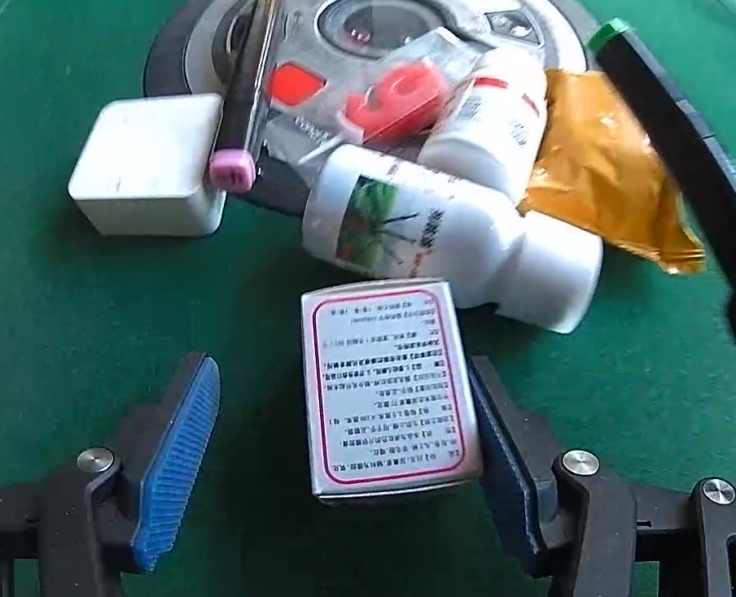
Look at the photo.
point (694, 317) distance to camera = 14.3 centimetres
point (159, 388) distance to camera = 13.4 centimetres
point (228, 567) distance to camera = 11.3 centimetres
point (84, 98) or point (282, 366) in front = point (282, 366)
